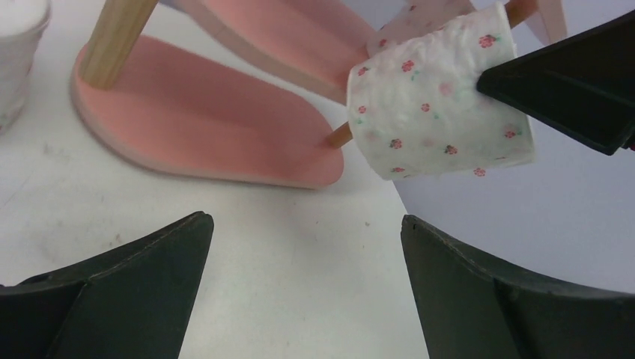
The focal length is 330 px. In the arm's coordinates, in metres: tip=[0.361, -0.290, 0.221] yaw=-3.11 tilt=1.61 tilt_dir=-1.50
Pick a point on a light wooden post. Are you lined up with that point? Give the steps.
Light wooden post: pixel (124, 15)
Going straight down, the gripper lands at: (133, 326)
Gap right in the image ≈ -0.123 m
Gap up in the image ≈ 0.173 m
Image right, in the arm's axes = (cos(yaw), sin(yaw)) = (cos(-3.11), sin(-3.11)) = (-1.000, -0.032)
Image up, in the arm's axes = (-sin(yaw), cos(yaw)) = (0.032, -1.000)
Move = gap right · image right + gap up · image up = -0.123 · (-1.000, -0.032) + 0.173 · (0.032, -1.000) = (0.129, -0.169) m
Goal = tip + move = (0.361, -0.290) + (0.129, -0.169) = (0.490, -0.459) m
Length of the move = √(0.129² + (-0.169)²) = 0.213 m
Lined up (within 0.02 m)? 0.213 ≥ 0.02, so no
